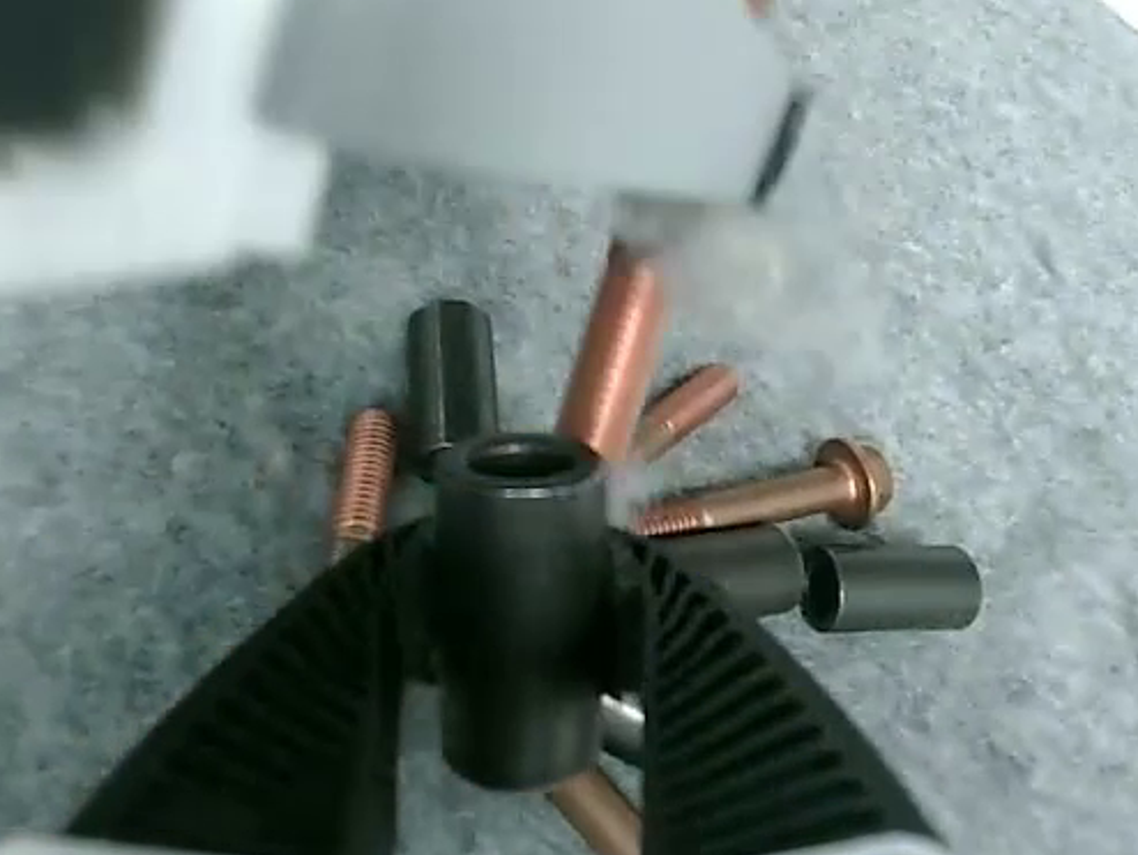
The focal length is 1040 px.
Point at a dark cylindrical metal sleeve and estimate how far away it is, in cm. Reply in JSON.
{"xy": [862, 586], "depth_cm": 20.2}
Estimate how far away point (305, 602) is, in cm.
10.7
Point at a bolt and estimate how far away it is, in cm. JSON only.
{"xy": [846, 487], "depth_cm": 21.9}
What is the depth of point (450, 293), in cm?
22.6
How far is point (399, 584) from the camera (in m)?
0.112
